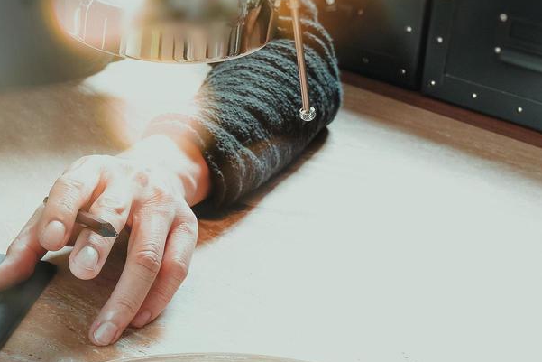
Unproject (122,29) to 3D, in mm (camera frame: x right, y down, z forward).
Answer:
(-89, -91, 559)

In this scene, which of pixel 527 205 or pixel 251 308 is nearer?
pixel 251 308

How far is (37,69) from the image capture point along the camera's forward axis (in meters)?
1.46

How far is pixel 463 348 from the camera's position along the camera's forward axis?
0.78 meters

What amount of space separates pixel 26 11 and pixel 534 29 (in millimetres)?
757

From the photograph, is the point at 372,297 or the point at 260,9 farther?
the point at 372,297

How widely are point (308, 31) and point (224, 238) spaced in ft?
1.35

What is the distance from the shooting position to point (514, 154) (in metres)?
1.18

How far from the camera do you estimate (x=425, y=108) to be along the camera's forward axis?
4.29ft

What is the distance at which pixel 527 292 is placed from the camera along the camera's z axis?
872mm

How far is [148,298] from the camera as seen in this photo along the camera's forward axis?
0.78 metres

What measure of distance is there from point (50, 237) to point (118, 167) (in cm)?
12

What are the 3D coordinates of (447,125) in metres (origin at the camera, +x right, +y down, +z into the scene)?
(0.22, -0.07, 1.26)

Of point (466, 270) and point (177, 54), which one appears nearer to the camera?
point (177, 54)

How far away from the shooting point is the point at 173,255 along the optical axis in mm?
808

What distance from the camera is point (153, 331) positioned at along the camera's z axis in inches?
29.8

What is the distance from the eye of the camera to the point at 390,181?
3.57ft

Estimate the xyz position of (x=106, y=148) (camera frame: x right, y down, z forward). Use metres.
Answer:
(-0.19, -0.04, 1.09)

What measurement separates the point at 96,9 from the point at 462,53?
808 mm

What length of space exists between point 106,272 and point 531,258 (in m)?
0.40

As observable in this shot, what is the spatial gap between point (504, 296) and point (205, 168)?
31 centimetres

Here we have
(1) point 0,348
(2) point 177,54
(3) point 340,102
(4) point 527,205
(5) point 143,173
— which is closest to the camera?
(2) point 177,54

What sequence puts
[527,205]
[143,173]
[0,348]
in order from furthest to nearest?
[527,205]
[143,173]
[0,348]
